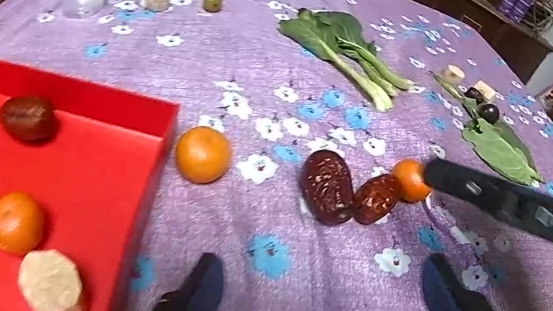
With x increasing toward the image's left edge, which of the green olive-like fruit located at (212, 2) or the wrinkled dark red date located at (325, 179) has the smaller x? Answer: the wrinkled dark red date
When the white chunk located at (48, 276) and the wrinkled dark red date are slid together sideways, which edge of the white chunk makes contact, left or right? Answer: right
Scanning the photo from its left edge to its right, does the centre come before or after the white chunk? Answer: after
